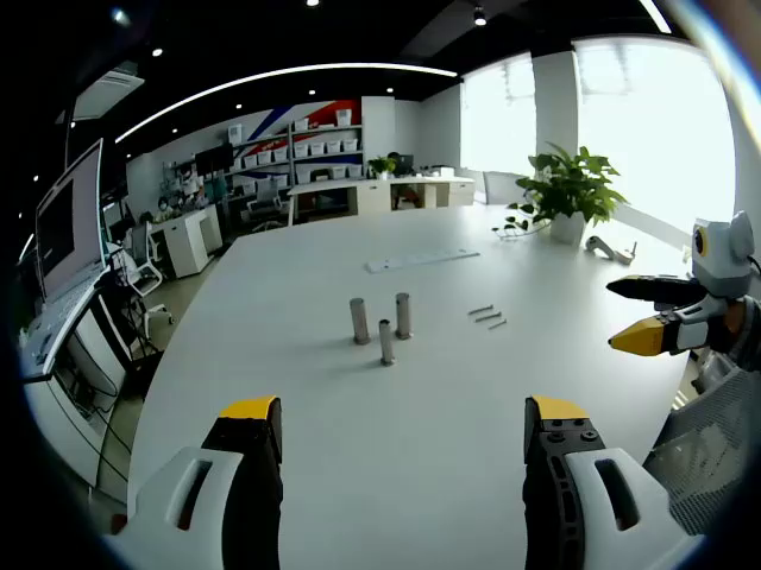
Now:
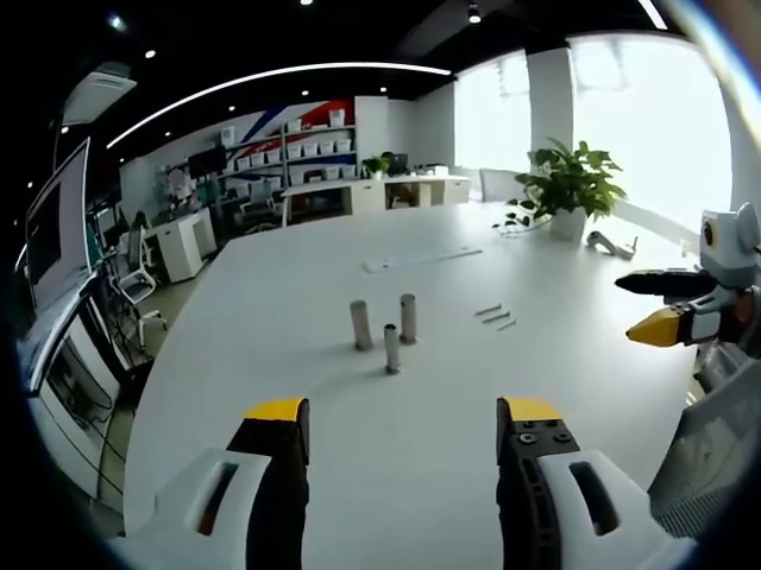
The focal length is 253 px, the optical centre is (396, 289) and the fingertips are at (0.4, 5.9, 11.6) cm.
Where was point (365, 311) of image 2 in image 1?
[363, 308]
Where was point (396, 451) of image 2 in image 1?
[386, 438]
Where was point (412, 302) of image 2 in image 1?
[406, 300]
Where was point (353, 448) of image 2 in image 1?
[346, 435]
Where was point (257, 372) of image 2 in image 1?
[259, 364]
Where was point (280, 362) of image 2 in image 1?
[281, 355]
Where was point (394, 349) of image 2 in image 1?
[388, 343]
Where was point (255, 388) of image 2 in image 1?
[255, 379]
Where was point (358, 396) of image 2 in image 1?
[354, 386]
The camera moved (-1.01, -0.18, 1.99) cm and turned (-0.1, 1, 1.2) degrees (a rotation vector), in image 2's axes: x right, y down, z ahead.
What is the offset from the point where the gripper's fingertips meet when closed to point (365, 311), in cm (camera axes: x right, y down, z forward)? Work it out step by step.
Same point in image 1: (363, 308)
Lens distortion: small
Without the rotation = (363, 308) rotated by (0.1, -1, -1.2) degrees = (359, 308)
Shift in x = 359 − 365 = -6 px, too small to triangulate
Estimated depth ≈ 29.6 cm
Right of the camera = (x − centre x) × depth ÷ focal length = (365 − 396) × 29.6 ÷ 253 = -3.6 cm
Down from the camera = (y − centre y) × depth ÷ focal length = (311 − 289) × 29.6 ÷ 253 = 2.6 cm
Offset = (right, down, depth) − fingertips = (-3.6, 2.6, 29.6) − (0.4, 5.9, 11.6) = (-4.0, -3.3, 18.0) cm
Would the fingertips close on that exact spot? no
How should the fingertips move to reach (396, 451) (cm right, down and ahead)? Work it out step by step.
Same point in image 1: (386, 438)
Lens distortion: too large to triangulate
Estimated depth ≈ 19.3 cm
Right of the camera ≈ 0.0 cm
Down from the camera ≈ 14.6 cm
Offset = (right, down, depth) − fingertips = (0.0, 14.6, 19.3) − (0.4, 5.9, 11.6) = (-0.4, 8.7, 7.7) cm
Would the fingertips close on that exact spot? no
